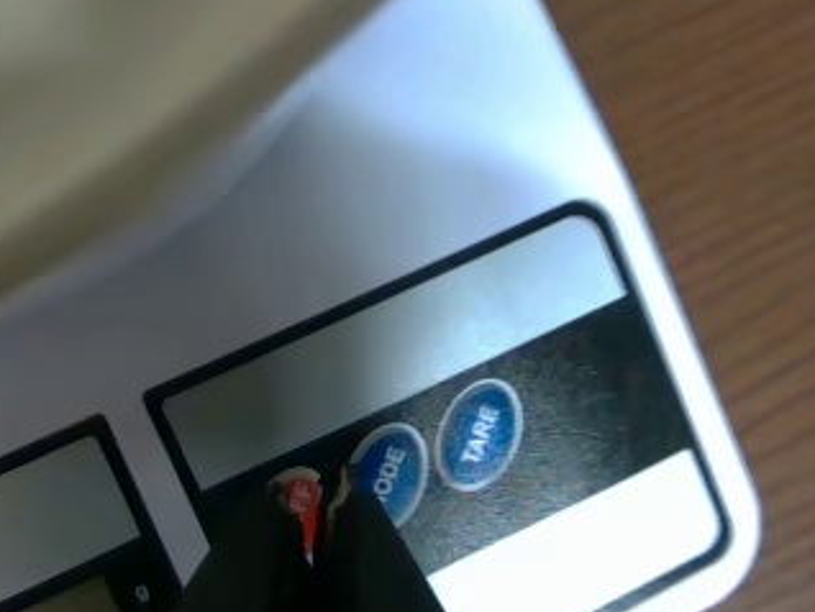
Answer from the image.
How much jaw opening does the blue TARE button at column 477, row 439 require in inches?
Approximately 0.5 inches
